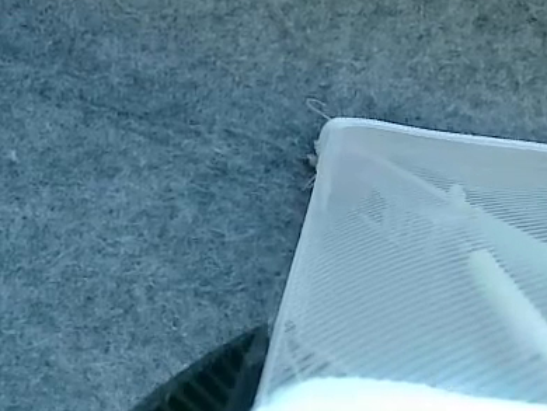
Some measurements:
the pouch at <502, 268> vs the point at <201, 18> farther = the point at <201, 18>
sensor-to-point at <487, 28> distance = 11.1 inches
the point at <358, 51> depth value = 11.1 inches
